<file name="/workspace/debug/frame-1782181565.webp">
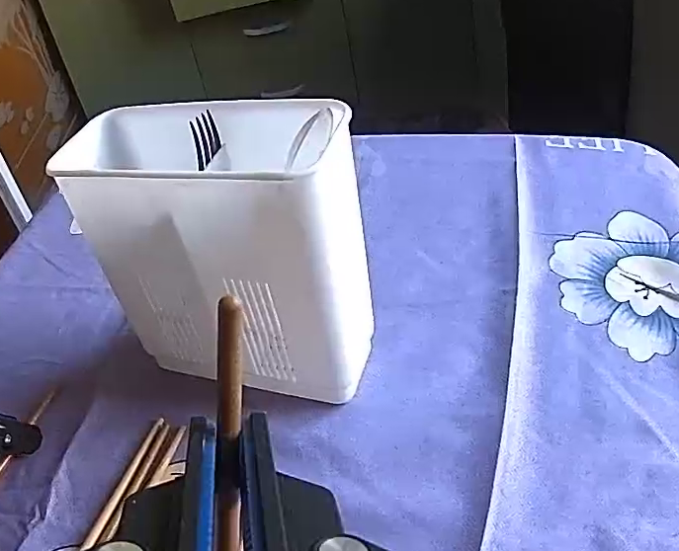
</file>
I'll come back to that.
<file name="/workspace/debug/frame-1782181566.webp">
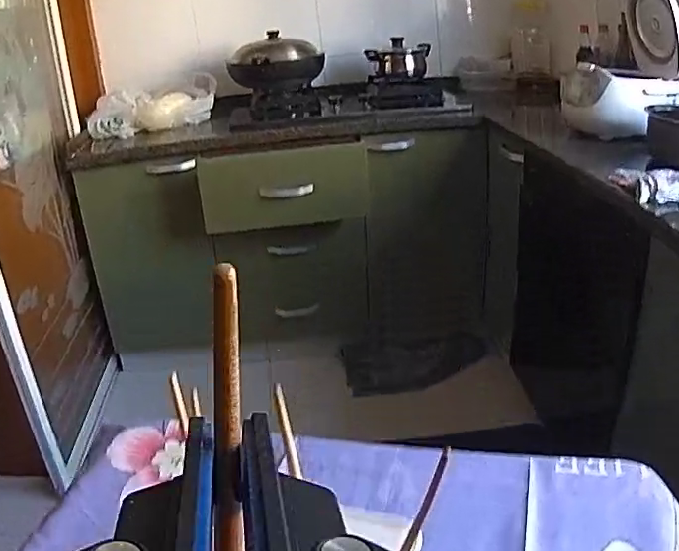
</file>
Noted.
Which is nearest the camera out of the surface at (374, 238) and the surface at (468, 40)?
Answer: surface at (374, 238)
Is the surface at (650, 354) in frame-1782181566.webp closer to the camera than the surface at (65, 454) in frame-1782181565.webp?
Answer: No
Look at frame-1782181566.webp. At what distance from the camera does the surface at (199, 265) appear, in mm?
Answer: 1888
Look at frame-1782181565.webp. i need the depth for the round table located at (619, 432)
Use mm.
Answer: 300
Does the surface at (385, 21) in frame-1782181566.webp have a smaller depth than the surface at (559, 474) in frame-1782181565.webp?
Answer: No
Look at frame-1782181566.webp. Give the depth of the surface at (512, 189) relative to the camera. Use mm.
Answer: 1667
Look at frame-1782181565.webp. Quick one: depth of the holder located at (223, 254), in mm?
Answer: 274
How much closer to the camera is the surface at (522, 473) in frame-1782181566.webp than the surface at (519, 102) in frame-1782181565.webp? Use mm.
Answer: 1052
